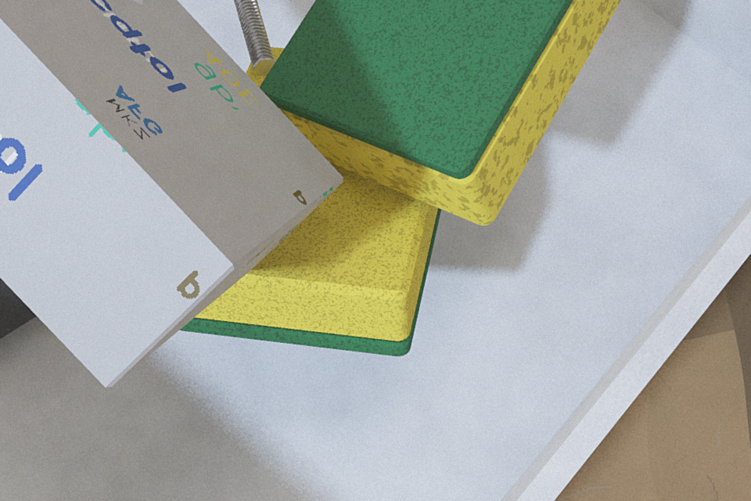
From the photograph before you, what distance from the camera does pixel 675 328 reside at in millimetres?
258

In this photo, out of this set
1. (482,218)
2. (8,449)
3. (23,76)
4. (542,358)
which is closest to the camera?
(23,76)

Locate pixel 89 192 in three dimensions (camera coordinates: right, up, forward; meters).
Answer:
(-0.056, 0.011, 0.234)

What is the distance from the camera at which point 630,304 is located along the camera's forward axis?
0.44 m

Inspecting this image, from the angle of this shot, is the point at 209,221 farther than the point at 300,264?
No

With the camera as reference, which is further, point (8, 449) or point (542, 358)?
point (542, 358)

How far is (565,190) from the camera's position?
45.6 cm

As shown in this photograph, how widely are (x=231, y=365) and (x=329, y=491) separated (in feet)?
0.18

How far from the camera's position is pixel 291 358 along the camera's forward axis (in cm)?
42.2

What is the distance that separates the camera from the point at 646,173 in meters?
0.46

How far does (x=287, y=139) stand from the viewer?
0.31 meters

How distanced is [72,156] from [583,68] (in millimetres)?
288

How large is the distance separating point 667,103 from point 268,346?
7.36 inches

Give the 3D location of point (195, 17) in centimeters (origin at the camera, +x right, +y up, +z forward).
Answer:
(-7.2, 9.3, 47.3)

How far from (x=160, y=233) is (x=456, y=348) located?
0.692 feet

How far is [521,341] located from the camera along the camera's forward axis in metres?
0.43

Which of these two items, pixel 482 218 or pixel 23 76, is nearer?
pixel 23 76

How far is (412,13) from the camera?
336 millimetres

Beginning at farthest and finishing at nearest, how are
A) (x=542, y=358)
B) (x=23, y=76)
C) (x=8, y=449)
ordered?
(x=542, y=358)
(x=8, y=449)
(x=23, y=76)

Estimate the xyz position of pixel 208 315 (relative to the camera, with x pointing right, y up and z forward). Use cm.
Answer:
(-4.9, -1.9, 34.7)

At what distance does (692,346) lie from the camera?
0.44m

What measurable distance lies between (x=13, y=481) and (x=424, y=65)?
19.9 cm

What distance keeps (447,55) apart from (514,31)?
19 mm
